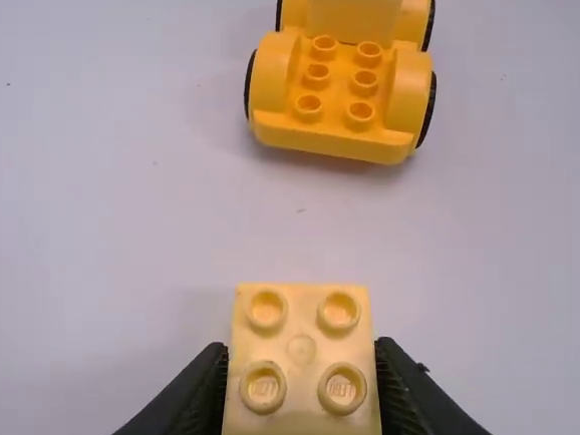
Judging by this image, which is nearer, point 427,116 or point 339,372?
point 339,372

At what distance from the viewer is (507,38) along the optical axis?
18.1 cm

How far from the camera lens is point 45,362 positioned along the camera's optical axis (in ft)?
0.337

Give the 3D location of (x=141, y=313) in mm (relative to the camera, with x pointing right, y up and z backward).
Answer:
(-41, -27, -110)

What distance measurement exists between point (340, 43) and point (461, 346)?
4.26 inches

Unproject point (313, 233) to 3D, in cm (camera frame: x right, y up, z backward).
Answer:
(0.7, -0.5, -12.4)

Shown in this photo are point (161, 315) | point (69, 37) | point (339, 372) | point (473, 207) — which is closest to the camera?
point (339, 372)

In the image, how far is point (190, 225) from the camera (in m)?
0.125

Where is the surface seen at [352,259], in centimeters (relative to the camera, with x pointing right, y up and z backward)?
(1.9, -1.3, -11.9)

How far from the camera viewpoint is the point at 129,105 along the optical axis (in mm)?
154

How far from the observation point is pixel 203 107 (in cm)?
15.4

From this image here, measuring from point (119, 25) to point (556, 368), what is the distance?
0.213 metres

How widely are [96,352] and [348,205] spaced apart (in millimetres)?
85

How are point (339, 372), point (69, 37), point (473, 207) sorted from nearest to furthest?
point (339, 372), point (473, 207), point (69, 37)

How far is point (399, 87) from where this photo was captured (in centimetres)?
11.7

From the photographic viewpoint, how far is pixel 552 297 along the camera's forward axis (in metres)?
0.113

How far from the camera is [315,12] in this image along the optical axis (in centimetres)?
13.6

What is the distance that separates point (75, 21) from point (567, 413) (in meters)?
0.237

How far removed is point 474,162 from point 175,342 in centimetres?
11.7

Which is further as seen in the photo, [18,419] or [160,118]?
[160,118]

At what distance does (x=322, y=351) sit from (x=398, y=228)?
5.8 cm

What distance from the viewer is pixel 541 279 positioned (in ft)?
0.382

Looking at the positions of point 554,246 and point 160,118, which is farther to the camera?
point 160,118
